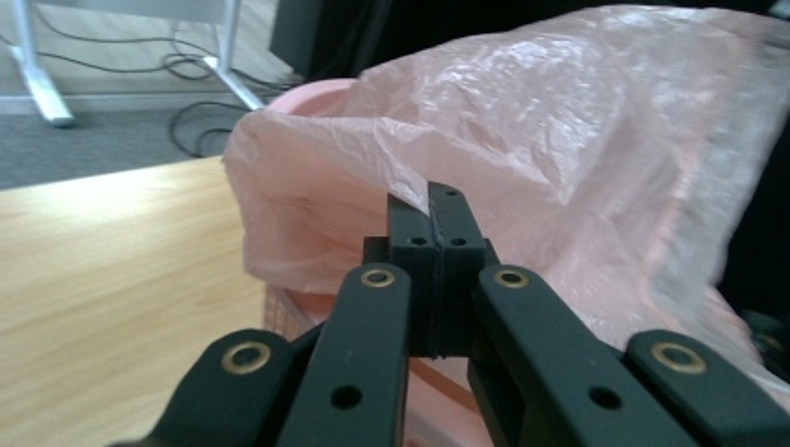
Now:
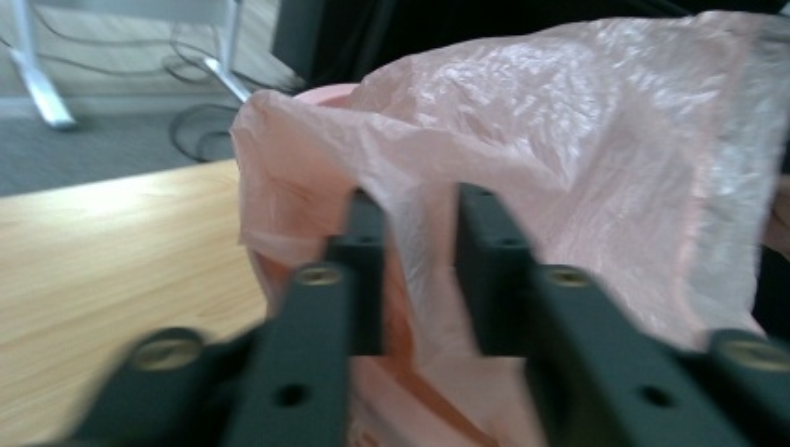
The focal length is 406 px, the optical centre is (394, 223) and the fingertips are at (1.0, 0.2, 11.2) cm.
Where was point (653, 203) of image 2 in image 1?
[635, 205]
